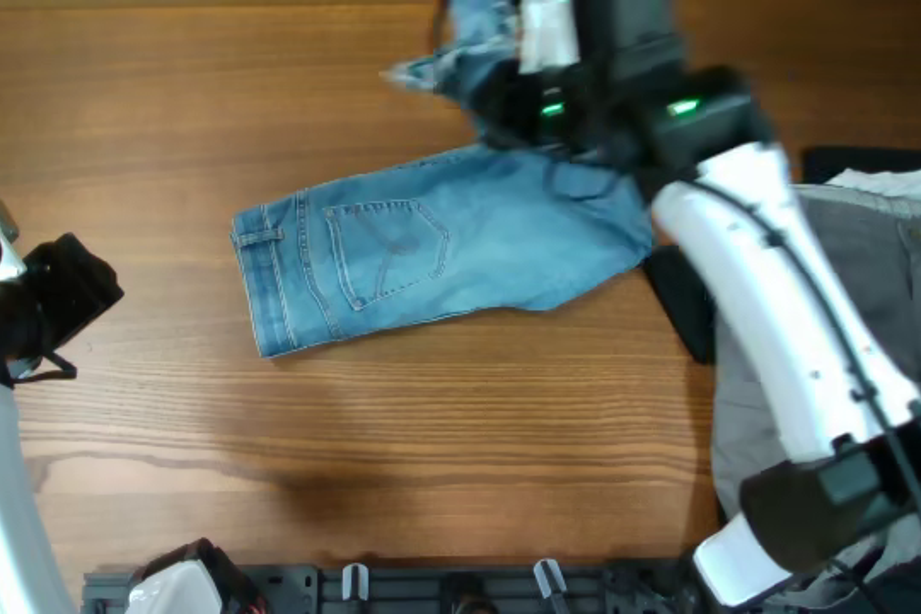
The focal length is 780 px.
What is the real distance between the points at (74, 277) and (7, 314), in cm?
7.8
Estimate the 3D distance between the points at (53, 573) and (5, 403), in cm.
10.1
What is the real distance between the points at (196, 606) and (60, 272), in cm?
29.0
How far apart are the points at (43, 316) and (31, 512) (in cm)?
18.3
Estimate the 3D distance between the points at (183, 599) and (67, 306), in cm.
24.9
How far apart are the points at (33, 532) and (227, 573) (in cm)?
30.6
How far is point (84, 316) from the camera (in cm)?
60.2
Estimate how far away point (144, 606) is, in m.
0.60
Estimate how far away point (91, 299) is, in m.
0.60
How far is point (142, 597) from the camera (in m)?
0.62
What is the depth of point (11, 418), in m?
0.45
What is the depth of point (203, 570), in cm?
68.0
